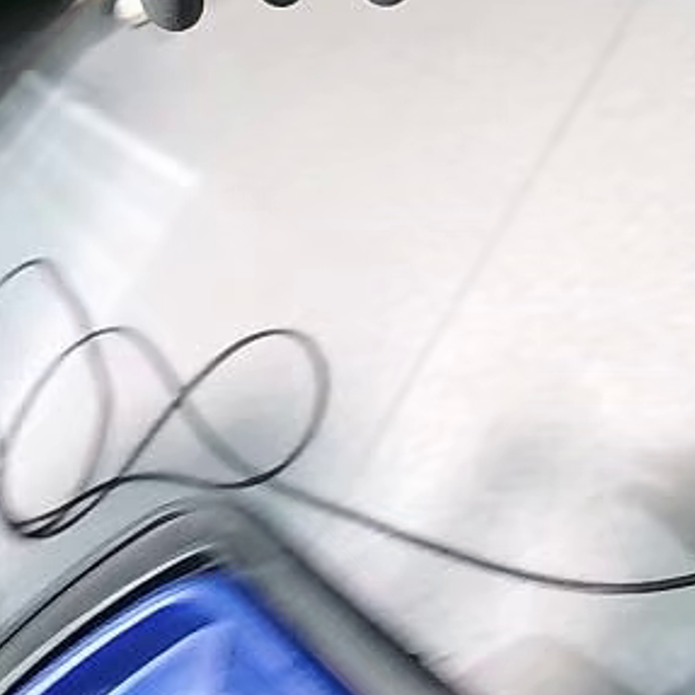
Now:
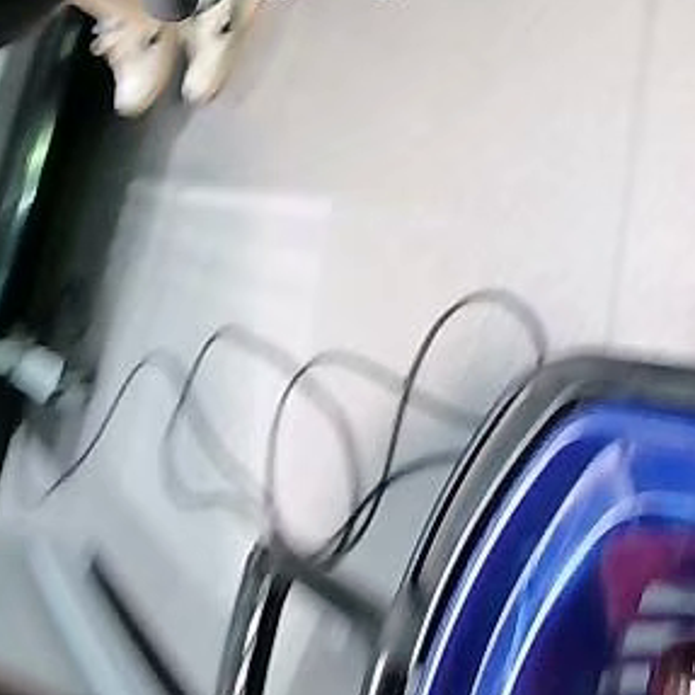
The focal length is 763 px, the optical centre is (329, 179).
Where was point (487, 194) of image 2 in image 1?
[340, 236]
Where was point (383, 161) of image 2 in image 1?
[264, 160]
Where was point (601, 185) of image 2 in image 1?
[443, 274]
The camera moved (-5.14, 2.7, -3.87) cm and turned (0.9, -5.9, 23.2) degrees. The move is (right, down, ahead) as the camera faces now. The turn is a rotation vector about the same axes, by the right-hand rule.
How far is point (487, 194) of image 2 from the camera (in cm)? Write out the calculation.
In image 1: (340, 236)
Lens distortion: small
With the camera's turn undone = (340, 236) rotated by (-0.9, 5.9, -23.2) degrees = (441, 223)
Shift in x = 441 - 487 = -46 px
Pixels from centre = 441 - 329 = 112 px
Depth = (focal length · move right - pixels from centre · move ahead) / shift = (763 · (-5.14) - 112 · (-3.87)) / (-46) = (-3921.82 - (-433.44)) / (-46) = -3488.38 / (-46) = 75.8 cm
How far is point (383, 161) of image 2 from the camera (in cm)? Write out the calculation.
In image 1: (264, 160)
Lens distortion: small
With the camera's turn undone = (264, 160) rotated by (-0.9, 5.9, -23.2) degrees = (341, 183)
Shift in x = 341 - 383 = -42 px
Pixels from centre = 341 - 329 = 12 px
Depth = (focal length · move right - pixels from centre · move ahead) / shift = (763 · (-5.14) - 12 · (-3.87)) / (-42) = (-3921.82 - (-46.44)) / (-42) = -3875.38 / (-42) = 92.3 cm
